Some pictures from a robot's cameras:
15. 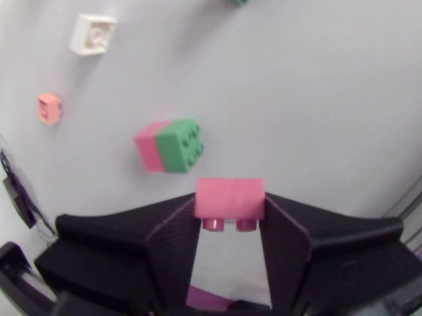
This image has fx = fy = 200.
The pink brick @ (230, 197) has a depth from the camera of 9.0 cm.
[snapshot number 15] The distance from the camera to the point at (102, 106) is 17.4 cm.
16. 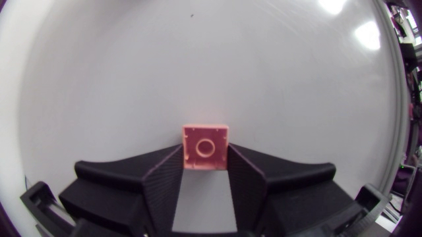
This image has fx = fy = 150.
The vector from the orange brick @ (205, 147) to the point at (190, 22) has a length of 11.5 cm.
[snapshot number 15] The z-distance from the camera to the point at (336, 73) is 10.7 cm.
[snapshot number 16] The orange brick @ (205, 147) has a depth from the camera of 10.3 cm.
